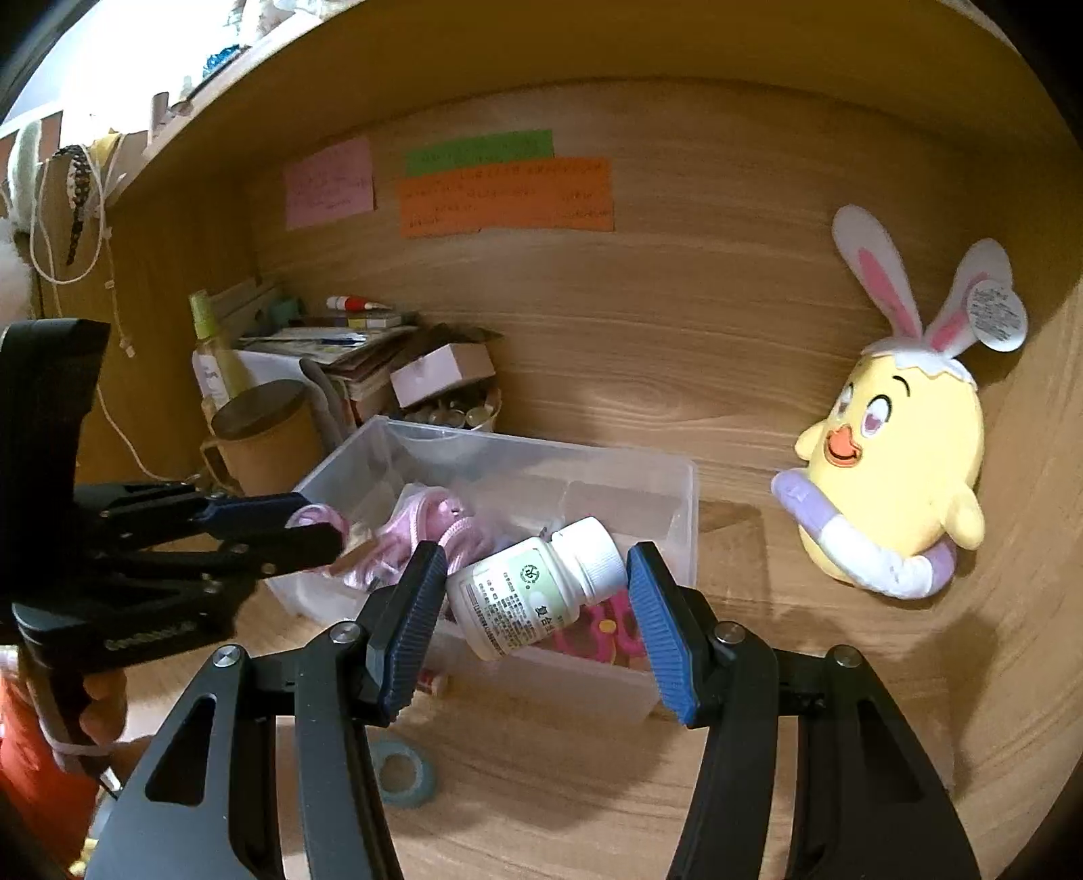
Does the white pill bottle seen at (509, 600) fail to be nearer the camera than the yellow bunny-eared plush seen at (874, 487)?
no
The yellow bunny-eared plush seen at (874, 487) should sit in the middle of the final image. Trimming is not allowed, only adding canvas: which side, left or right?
right
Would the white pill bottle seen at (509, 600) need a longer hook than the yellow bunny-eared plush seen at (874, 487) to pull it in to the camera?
no
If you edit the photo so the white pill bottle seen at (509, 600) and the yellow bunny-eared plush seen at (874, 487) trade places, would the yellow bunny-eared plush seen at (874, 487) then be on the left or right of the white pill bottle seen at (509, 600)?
left
